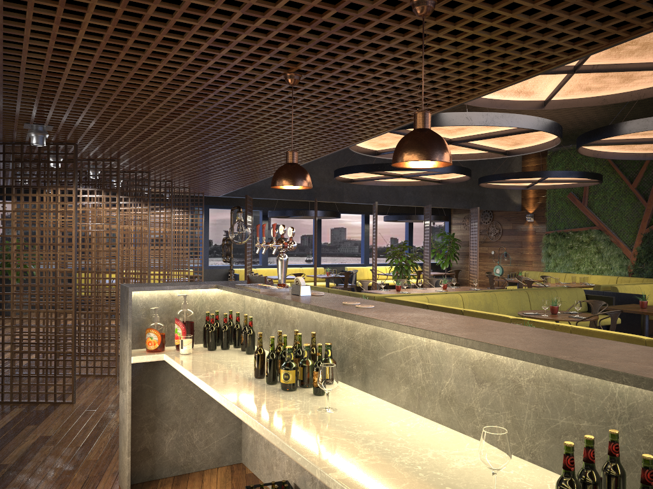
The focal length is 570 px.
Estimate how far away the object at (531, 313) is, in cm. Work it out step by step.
Edges: (522, 314), (542, 314)
Actual span ~ 26.4 cm
Apparent span = 542 - 522 = 20 px
Distance = focal length * actual span / apparent span = 570 * 26.4 / 20 = 752.4 cm
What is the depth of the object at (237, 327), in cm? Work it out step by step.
Edges: (238, 311), (236, 348)
Actual span ~ 26.2 cm
Apparent span = sqrt((238 - 236)**2 + (348 - 311)**2) = 37 px
Distance = focal length * actual span / apparent span = 570 * 26.2 / 37 = 403.6 cm
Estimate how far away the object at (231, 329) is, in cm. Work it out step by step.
Edges: (230, 309), (231, 344)
Actual span ~ 26.1 cm
Apparent span = sqrt((231 - 230)**2 + (344 - 309)**2) = 35 px
Distance = focal length * actual span / apparent span = 570 * 26.1 / 35 = 425.1 cm
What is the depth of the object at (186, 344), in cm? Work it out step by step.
Edges: (186, 335), (186, 354)
Actual span ~ 12.8 cm
Apparent span = 354 - 335 = 19 px
Distance = focal length * actual span / apparent span = 570 * 12.8 / 19 = 384.0 cm
